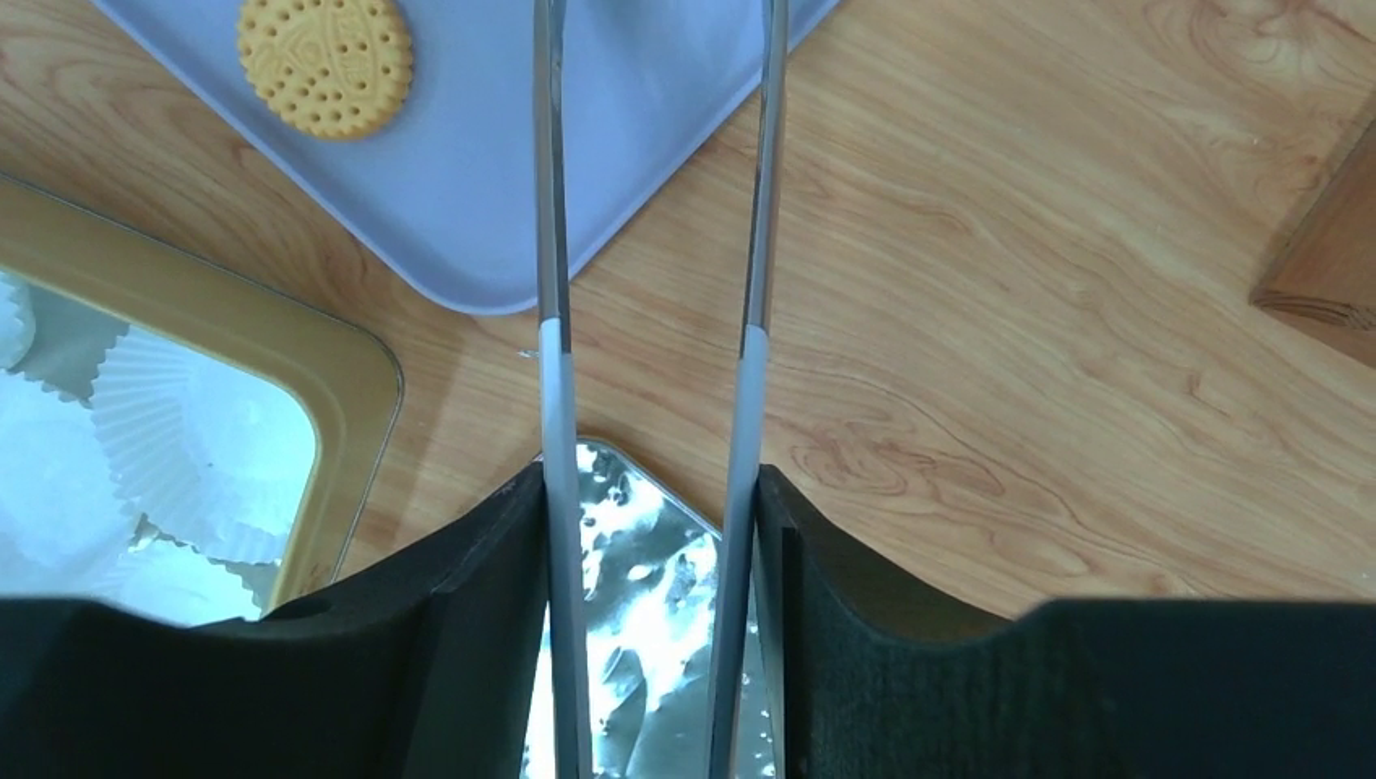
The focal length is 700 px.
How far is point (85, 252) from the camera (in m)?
0.194
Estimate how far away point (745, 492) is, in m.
0.138
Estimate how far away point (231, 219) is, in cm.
22.5
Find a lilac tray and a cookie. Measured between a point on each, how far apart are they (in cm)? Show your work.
Lilac tray: pixel (427, 187), depth ≈ 22.0 cm
Cookie: pixel (322, 47), depth ≈ 20.0 cm
Gap across the image ≈ 4.2 cm
Depth gap = 22.0 - 20.0 = 2.0 cm
Distance = √(gap across the image² + depth gap²) = √(4.2² + 2.0²) = 4.7 cm
